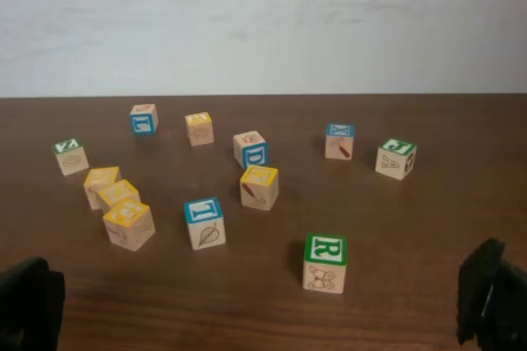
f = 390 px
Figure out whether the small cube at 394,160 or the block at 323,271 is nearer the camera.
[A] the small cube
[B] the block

[B]

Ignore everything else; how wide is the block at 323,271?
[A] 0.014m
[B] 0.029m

[B]

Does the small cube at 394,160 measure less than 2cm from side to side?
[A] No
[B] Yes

[A]

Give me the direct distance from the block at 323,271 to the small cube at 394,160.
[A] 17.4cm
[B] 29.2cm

[A]

